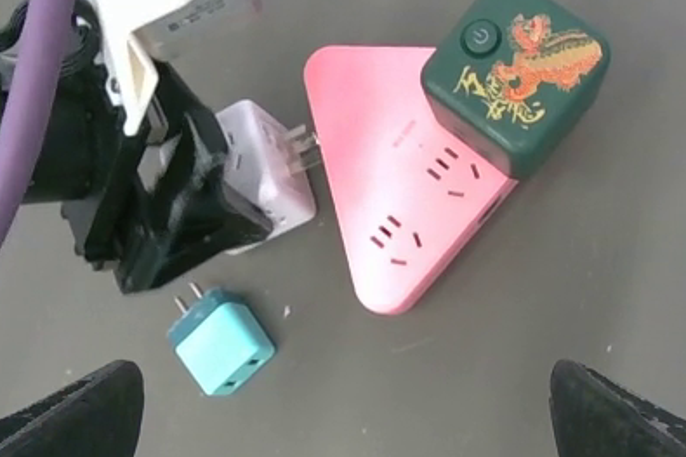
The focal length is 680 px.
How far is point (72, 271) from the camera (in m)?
0.438
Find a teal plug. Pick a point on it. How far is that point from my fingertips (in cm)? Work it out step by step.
Where the fingertips would meet: at (345, 374), depth ≈ 14.9 cm
Teal plug: at (217, 337), depth ≈ 36.0 cm
Forward = object depth − fingertip depth = 36.0 − 14.9 = 21.1 cm
Right of the fingertips ≈ -7.3 cm
Down from the fingertips ≈ 0.9 cm
Straight-line distance = √(forward² + right² + down²) = √(21.1² + (-7.3)² + 0.9²) = 22.3 cm
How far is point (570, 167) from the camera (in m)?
0.334
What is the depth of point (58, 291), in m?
0.439
